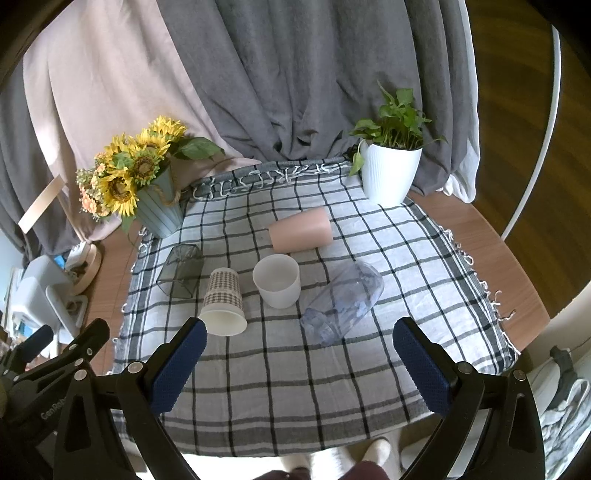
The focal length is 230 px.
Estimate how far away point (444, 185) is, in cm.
52.6
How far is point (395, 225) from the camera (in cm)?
46.8
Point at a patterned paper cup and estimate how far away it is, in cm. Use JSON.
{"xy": [224, 301], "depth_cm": 30.9}
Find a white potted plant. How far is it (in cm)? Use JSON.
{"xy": [390, 174], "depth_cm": 44.0}
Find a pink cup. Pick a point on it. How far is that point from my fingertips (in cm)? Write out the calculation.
Where the fingertips would meet: at (300, 315), depth ≈ 12.9 cm
Pink cup: at (300, 231), depth ≈ 40.2 cm
Ahead = object depth - fingertip depth = 40.2 - 12.9 = 27.3 cm
Right of the fingertips ≈ 0.3 cm
Down from the fingertips ≈ -7.5 cm
Total distance = √(ahead² + right² + down²) = √(27.3² + 0.3² + (-7.5)²) = 28.3 cm
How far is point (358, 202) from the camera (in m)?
0.528
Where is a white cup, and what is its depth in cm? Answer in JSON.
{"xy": [277, 281], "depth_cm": 32.5}
